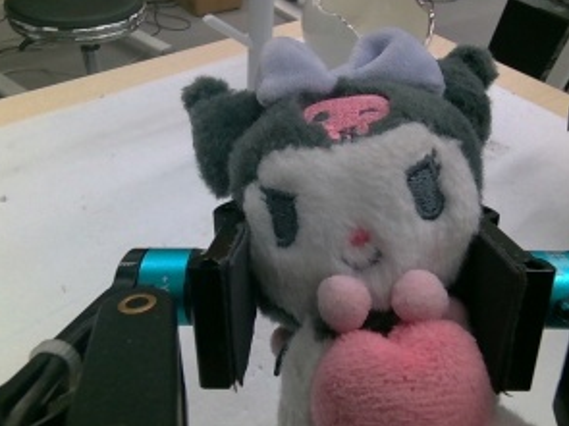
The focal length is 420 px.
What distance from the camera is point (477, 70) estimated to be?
101 millimetres

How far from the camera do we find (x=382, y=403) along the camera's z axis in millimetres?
56

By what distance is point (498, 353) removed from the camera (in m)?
0.068

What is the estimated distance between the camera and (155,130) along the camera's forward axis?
1.264 ft

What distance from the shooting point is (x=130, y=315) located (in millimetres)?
66

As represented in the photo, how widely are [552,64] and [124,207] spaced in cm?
207.8

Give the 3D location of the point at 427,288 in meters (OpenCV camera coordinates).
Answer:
(0.023, 0.012, 0.067)

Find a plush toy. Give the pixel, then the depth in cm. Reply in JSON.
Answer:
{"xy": [355, 211], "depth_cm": 7.2}

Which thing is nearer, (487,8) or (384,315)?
(384,315)

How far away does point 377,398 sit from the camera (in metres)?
0.056

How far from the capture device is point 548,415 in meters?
0.228

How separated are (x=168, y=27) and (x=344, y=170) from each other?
2.237m

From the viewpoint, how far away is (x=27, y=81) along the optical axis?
1.576 metres

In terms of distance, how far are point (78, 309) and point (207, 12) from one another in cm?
224.3

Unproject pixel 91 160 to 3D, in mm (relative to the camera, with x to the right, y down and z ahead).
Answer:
(-157, -43, 349)

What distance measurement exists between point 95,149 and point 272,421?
26.4cm

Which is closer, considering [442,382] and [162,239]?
[442,382]

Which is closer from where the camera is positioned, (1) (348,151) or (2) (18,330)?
(1) (348,151)
